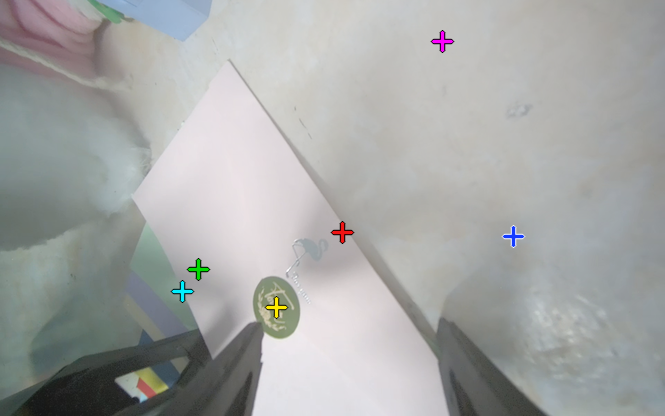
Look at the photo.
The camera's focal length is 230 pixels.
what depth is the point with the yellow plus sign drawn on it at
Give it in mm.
Estimated at 132 mm.
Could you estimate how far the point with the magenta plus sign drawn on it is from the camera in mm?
Around 87 mm.
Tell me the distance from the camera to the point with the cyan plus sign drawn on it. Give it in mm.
Estimated at 168 mm.
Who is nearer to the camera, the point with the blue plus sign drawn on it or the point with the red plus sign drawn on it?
The point with the blue plus sign drawn on it.
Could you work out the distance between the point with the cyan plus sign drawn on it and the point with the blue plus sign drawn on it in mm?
Just about 202 mm.
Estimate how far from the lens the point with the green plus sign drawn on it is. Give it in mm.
Looks like 157 mm.
